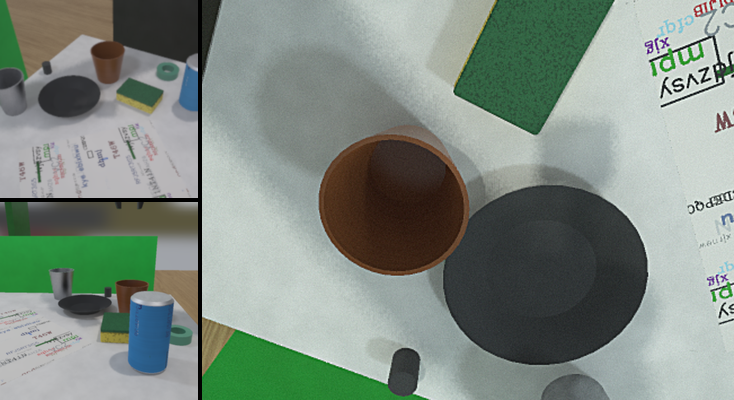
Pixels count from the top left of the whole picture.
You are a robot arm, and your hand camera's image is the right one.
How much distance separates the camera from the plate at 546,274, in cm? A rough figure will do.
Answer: About 39 centimeters
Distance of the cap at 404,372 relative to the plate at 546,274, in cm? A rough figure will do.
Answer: About 14 centimeters
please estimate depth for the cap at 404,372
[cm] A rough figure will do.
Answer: About 39 centimeters
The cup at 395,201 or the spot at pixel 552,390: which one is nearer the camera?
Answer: The cup at 395,201
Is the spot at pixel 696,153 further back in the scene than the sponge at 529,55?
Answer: Yes
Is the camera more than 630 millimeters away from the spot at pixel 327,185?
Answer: No
